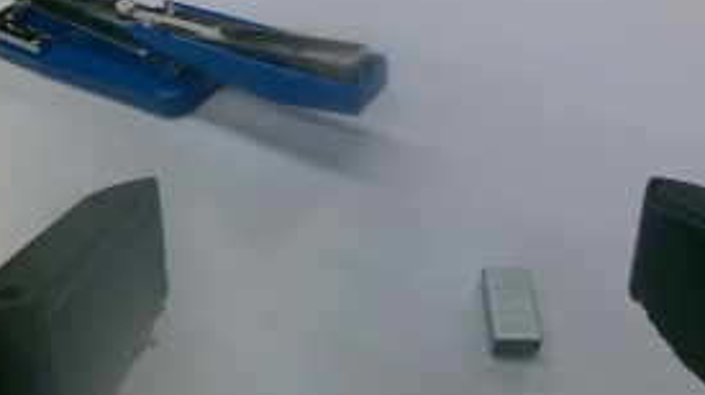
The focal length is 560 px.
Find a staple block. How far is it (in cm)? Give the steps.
Position in the image: (508, 311)
Opposite edges: (505, 267), (518, 356)
Size in pixels = sqrt((518 - 505)**2 + (356 - 267)**2) = 90 px
Real size ~ 2.5 cm
Depth = focal length * real size / size in pixels = 560 * 2.5 / 90 = 15.6 cm
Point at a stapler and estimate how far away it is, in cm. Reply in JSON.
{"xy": [190, 44], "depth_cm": 22.2}
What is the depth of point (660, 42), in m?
0.256
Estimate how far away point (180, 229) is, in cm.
19.3
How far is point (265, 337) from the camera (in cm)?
16.1
